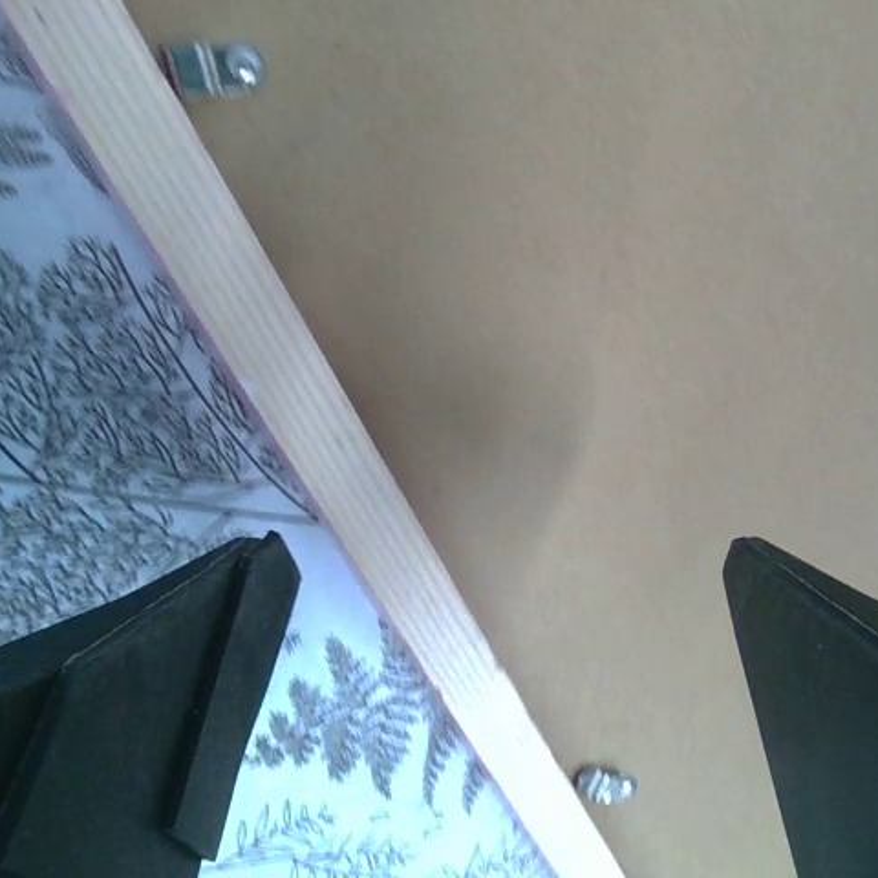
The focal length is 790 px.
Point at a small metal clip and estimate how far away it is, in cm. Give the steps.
Location: (214, 72)
Endpoints: (165, 74), (263, 65)
Span in pixels = sqrt((263 - 165)^2 + (74 - 65)^2) = 98 px
True span ≈ 1.6 cm
Depth = focal length * true span / span in pixels = 790 * 1.6 / 98 = 12.9 cm
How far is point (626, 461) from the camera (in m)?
0.20
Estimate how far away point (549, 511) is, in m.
0.19
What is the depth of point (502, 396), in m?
0.18
